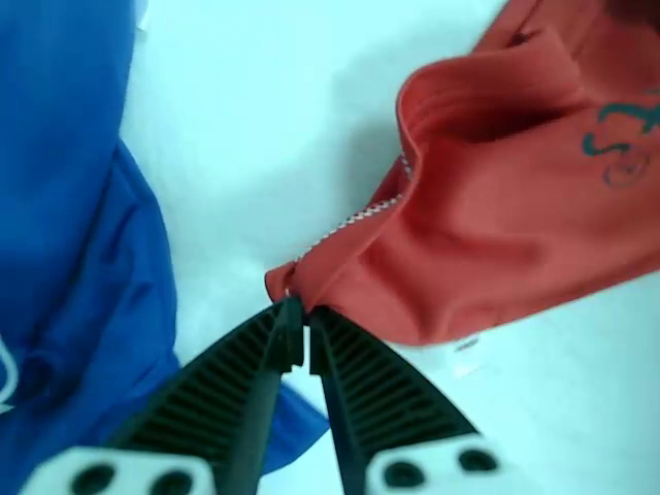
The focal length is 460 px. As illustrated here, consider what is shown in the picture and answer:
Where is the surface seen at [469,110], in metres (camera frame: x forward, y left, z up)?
(0.139, -0.042, 0.041)

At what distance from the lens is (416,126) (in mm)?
140

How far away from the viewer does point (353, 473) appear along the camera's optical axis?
81mm

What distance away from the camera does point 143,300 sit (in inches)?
5.88

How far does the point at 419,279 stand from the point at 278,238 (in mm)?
48

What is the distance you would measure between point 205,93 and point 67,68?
38 mm

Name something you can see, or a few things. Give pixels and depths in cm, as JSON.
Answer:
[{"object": "red shirt", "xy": [495, 197], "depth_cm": 14.2}, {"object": "blue shirt", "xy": [72, 268], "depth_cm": 15.1}]

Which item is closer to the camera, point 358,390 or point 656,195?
point 358,390

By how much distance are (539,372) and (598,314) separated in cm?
2.8

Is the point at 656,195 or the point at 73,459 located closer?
the point at 73,459

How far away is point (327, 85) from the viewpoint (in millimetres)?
144

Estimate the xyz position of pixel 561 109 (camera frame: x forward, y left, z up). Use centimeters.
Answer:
(13.8, -6.8, 4.1)

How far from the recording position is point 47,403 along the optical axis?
0.16 meters

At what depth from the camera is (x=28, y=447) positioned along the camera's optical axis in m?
0.16

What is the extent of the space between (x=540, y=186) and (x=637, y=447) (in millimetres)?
105

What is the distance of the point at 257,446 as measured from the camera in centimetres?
9.6

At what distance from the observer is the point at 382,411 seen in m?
0.09
